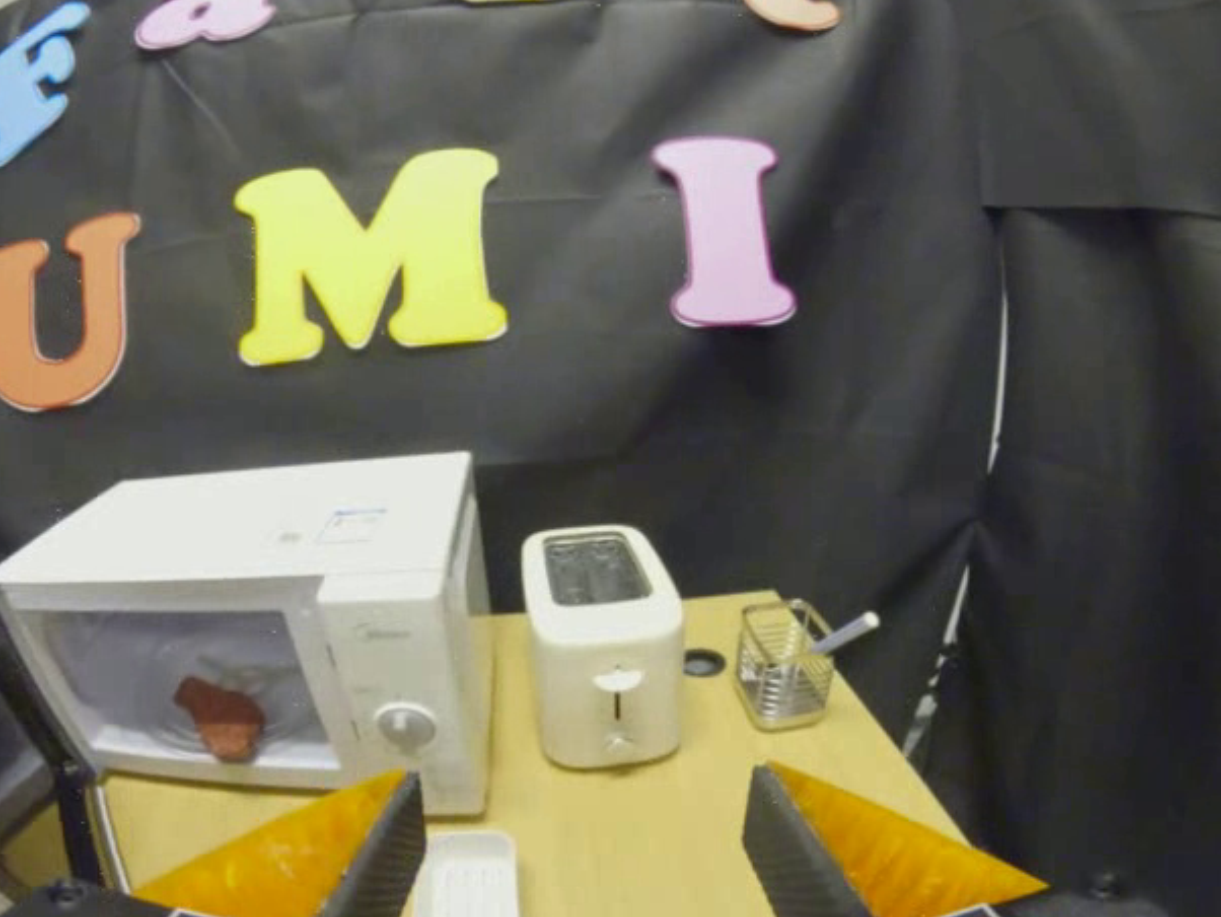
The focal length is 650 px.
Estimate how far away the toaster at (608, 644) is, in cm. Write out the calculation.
Actual size ≈ 12.0 cm
Edges: (532, 654), (681, 636)
Size in the image = sqrt((681 - 532)^2 + (654 - 636)^2) = 150 px
Distance = focal length * actual size / size in the image = 650 * 12.0 / 150 = 52.0 cm
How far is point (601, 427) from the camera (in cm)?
85.2
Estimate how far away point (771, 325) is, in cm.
80.4
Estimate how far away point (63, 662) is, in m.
0.458
